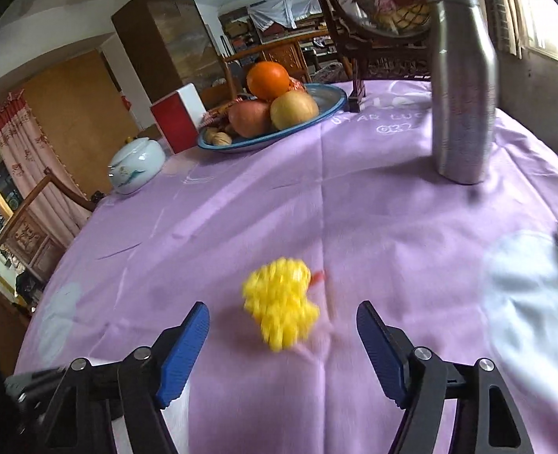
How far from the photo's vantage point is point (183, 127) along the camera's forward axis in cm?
48.5

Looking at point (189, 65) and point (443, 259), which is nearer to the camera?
point (443, 259)

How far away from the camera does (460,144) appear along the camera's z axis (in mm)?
175

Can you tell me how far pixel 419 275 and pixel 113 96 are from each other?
9.050ft

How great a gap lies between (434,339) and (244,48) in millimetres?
5414

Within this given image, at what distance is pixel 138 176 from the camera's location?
42.6cm

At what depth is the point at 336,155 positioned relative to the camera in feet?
0.96

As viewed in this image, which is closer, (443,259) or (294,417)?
(294,417)

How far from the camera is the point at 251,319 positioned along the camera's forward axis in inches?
6.57

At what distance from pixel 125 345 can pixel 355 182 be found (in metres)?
0.28

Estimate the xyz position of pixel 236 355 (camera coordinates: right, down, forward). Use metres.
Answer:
(-0.030, 0.088, 0.149)

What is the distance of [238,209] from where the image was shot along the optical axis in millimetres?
269

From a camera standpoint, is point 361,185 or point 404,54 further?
point 404,54

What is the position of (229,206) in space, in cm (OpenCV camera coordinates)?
(-5.9, -2.5, 28.1)

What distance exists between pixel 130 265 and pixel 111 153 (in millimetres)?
2197

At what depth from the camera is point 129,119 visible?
199.8 cm

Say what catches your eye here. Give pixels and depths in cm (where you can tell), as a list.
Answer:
- red box (175, 122): 47.8 cm
- white lidded jar (138, 165): 42.0 cm
- steel flask (463, 89): 14.0 cm
- blue fruit plate (322, 105)
- yellow foam fruit net (280, 304)
- cloth (525, 289)

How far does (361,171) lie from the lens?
25.2cm
